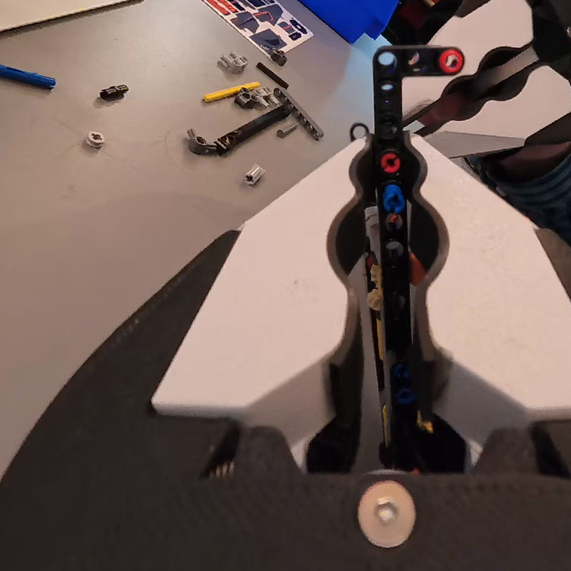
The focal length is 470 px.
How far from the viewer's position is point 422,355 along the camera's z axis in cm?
7.2

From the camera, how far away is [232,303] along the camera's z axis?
3.32 inches

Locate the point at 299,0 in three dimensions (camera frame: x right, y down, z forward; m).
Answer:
(0.015, -0.370, 0.560)

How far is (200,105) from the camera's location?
307mm

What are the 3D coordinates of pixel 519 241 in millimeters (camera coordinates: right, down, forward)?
(45, -8, 84)

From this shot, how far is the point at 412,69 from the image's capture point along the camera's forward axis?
0.107 meters

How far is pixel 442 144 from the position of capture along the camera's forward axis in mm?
167

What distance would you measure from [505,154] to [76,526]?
8.76 inches

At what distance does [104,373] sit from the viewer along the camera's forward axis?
0.259ft

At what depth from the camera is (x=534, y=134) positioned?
175mm

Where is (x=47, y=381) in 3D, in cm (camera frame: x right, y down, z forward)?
(-7.1, 2.6, 17.8)

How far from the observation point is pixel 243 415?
2.76 inches

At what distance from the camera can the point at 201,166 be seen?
276 millimetres
